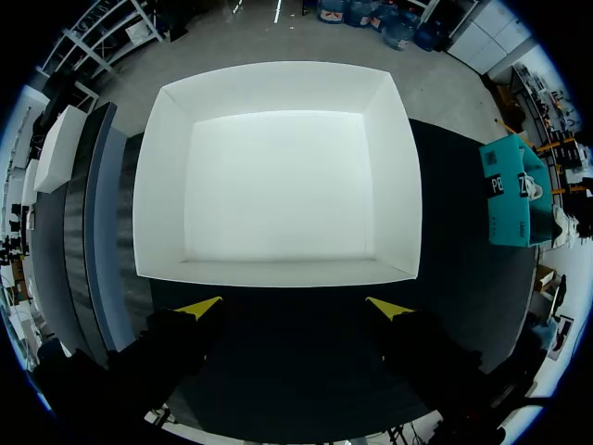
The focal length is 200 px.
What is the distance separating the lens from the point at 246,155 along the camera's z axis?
1.137 feet

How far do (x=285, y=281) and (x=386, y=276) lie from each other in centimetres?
12.7

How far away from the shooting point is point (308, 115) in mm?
347

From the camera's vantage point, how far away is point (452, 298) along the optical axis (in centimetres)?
35.1

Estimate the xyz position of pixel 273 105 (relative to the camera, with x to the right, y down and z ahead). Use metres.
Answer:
(-0.041, -0.238, 0.327)

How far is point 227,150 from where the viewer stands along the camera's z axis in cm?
34.6

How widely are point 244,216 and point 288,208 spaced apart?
0.082m

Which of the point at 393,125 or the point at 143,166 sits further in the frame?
the point at 393,125

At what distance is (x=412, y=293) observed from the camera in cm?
35.0

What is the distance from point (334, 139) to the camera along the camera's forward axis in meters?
0.348

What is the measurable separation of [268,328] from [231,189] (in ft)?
0.911

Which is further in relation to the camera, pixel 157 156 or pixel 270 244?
pixel 270 244

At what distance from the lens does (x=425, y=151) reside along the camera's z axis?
352 mm

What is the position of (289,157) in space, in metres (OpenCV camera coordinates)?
(-0.010, -0.130, 0.347)

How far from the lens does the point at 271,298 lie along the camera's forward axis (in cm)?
34.8

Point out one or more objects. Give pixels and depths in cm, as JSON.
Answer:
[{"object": "white box", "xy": [278, 175], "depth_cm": 34.7}]

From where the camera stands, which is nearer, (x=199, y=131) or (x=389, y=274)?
(x=389, y=274)

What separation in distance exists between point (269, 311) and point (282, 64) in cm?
42.4
